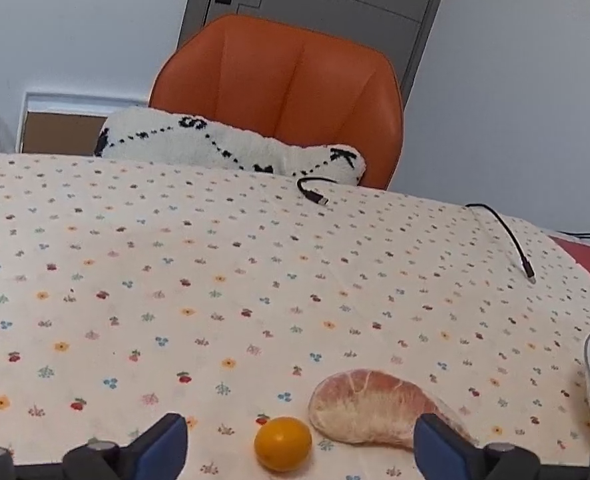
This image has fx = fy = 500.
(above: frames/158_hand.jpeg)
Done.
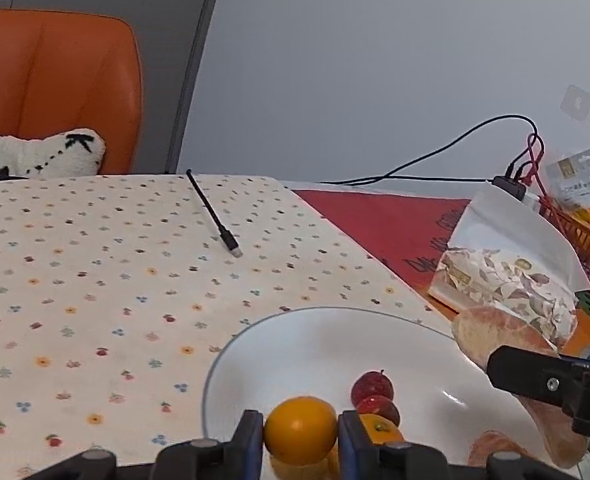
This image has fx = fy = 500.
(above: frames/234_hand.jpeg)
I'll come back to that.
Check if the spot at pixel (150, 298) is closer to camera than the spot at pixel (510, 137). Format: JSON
{"value": true}
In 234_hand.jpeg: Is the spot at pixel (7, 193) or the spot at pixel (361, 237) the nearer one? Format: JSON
{"value": "spot at pixel (7, 193)"}
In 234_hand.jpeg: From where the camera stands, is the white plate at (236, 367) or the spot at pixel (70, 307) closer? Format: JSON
{"value": "white plate at (236, 367)"}
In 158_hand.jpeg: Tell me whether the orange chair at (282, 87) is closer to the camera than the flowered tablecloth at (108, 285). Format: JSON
{"value": false}
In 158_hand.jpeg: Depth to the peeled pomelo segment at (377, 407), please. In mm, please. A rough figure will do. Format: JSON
{"value_mm": 228}
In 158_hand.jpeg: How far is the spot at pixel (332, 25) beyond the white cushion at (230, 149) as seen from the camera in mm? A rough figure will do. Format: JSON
{"value_mm": 791}
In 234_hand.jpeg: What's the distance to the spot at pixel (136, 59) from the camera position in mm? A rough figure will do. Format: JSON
{"value_mm": 771}
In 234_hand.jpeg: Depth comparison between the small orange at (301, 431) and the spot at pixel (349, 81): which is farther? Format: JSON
{"value": "spot at pixel (349, 81)"}
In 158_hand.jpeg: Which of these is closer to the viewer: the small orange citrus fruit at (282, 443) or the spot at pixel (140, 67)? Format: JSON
{"value": "small orange citrus fruit at (282, 443)"}
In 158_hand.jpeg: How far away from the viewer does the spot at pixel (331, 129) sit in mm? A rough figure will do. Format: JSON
{"value_mm": 927}
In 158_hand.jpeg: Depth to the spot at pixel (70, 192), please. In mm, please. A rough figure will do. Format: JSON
{"value_mm": 383}
